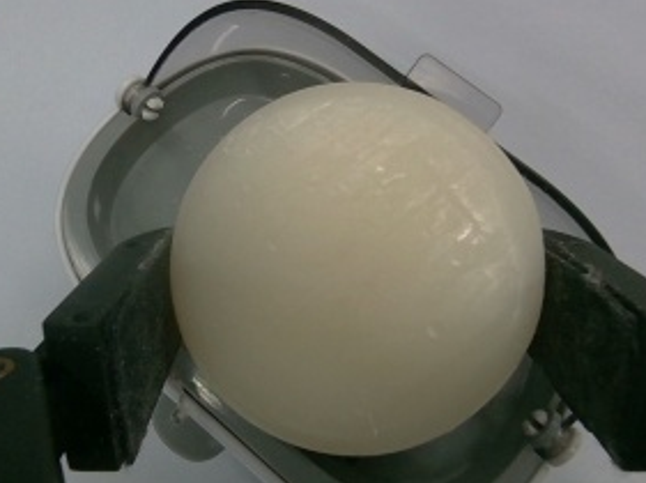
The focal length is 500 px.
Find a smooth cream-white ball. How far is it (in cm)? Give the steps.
Location: (359, 247)
Opposite edges: (358, 83), (358, 454)
Apparent size = 454 − 83 = 371 px
Actual size ≈ 5.8 cm
Depth = focal length × actual size ÷ apparent size = 500 × 5.8 ÷ 371 = 7.8 cm
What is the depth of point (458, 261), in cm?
7.1
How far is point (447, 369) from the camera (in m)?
0.071
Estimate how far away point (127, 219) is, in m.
0.123
